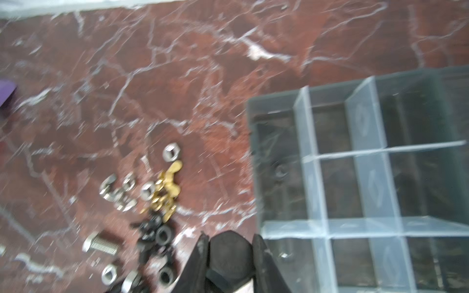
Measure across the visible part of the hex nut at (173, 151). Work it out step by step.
True size: about 3.0 cm
Endpoints: (162, 157), (179, 148)
Size in pixels = sqrt((179 - 162)^2 + (157 - 148)^2) = 19 px
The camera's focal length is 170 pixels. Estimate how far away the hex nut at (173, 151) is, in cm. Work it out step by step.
Distance from the camera = focal length * true size / size in pixels = 170 * 3.0 / 19 = 26.8 cm
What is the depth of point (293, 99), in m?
0.209
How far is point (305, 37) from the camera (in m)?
0.249
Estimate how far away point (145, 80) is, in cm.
29.6
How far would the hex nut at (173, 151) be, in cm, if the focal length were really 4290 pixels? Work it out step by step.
Distance from the camera = focal length * true size / size in pixels = 4290 * 3.0 / 19 = 677.4 cm
